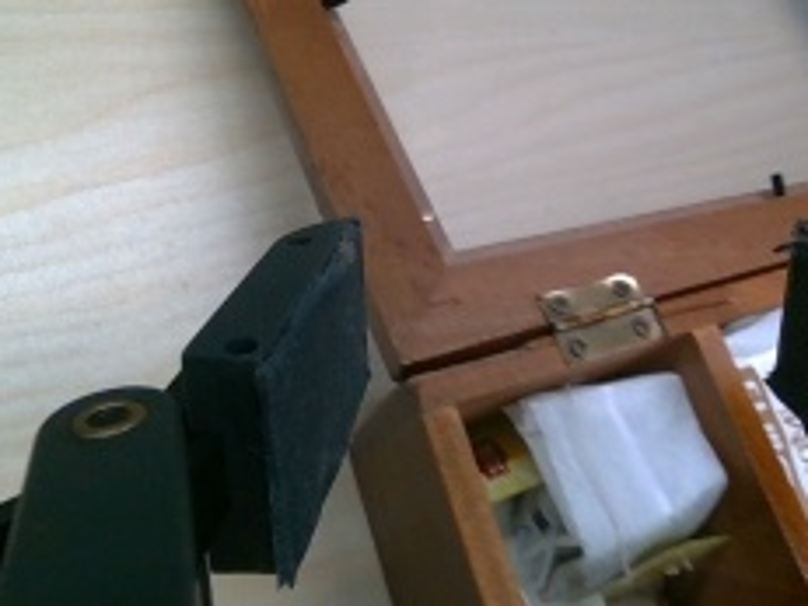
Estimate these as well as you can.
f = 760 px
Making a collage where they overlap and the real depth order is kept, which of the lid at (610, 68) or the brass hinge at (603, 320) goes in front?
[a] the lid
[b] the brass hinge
[b] the brass hinge
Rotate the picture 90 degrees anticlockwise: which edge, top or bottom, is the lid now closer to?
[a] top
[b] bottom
[a] top
